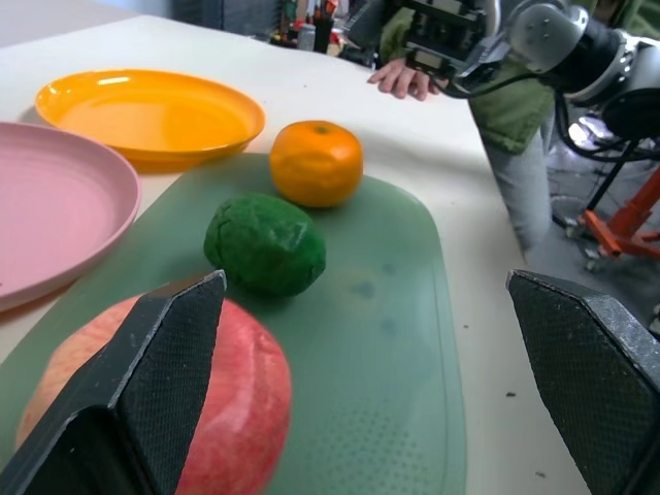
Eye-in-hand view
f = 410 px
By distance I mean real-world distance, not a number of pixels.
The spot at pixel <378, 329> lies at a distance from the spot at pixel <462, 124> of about 48 centimeters.
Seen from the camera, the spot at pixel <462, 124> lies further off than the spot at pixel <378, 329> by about 38 centimeters.
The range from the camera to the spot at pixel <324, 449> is 17 centimeters.
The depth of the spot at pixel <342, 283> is 26 centimeters.
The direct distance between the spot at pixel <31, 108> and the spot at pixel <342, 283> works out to 34 centimeters.
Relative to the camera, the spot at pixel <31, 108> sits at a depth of 37 centimeters.
